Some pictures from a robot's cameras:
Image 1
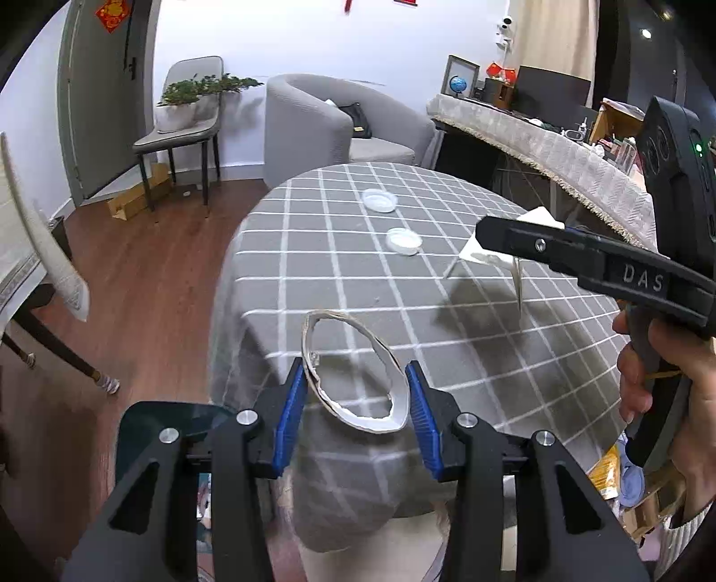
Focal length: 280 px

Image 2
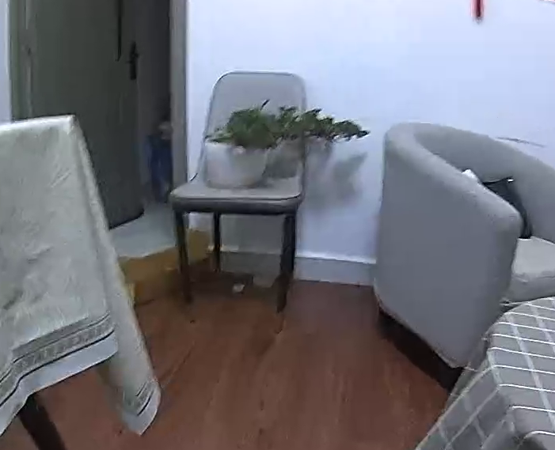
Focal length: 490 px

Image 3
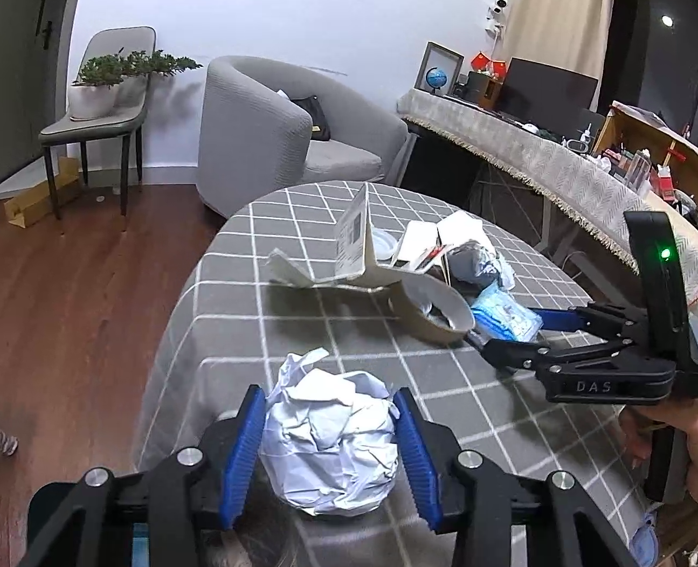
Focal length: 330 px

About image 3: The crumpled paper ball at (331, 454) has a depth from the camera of 3.4 in.
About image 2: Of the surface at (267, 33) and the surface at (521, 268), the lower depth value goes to the surface at (521, 268).
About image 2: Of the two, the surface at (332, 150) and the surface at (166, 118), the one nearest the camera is the surface at (332, 150).
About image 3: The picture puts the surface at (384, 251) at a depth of 11.5 in.
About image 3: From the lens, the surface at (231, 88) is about 33.1 in away.
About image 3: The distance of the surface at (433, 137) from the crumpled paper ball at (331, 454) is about 65.9 in.
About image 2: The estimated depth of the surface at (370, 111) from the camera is 70.7 in.
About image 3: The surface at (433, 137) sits 59.2 in from the camera.
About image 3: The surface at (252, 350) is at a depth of 6.7 in.
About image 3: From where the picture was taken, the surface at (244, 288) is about 8.2 in away.
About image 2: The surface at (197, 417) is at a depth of 42.9 in.
